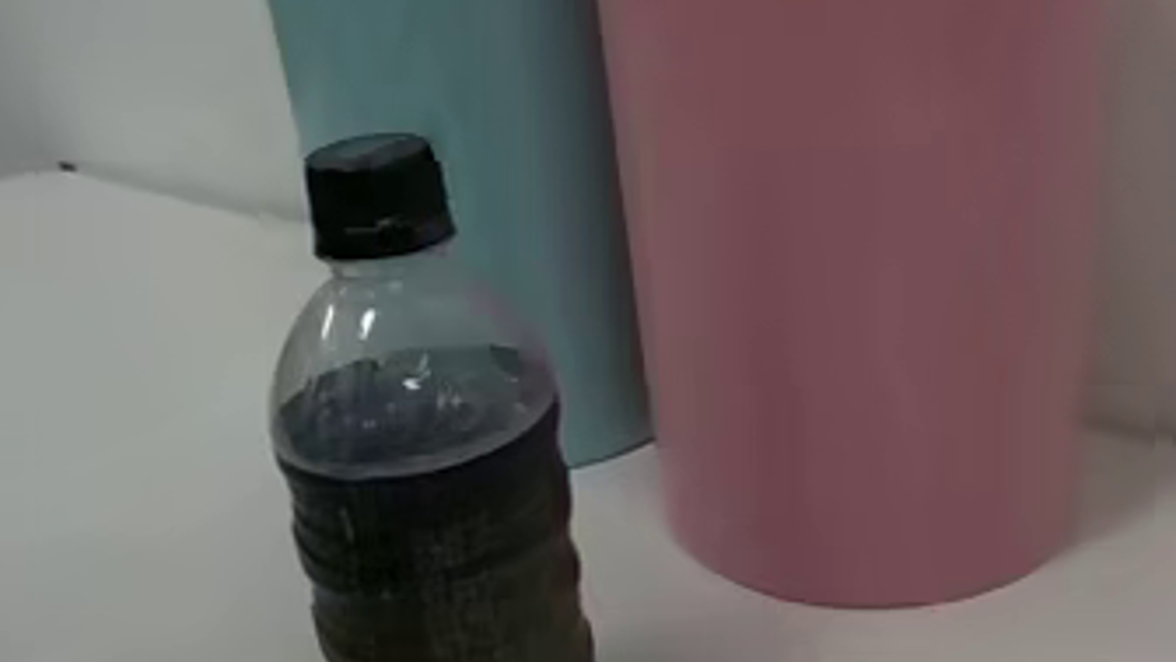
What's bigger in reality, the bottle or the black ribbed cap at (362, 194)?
the bottle
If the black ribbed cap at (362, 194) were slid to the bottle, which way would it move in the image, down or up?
down
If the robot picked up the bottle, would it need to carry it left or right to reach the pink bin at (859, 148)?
right
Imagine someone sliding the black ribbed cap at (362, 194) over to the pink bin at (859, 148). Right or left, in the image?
right
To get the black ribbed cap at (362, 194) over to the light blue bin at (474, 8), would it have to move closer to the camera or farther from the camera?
farther
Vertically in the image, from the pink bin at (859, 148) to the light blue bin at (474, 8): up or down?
up
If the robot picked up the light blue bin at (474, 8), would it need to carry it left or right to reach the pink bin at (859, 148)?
right
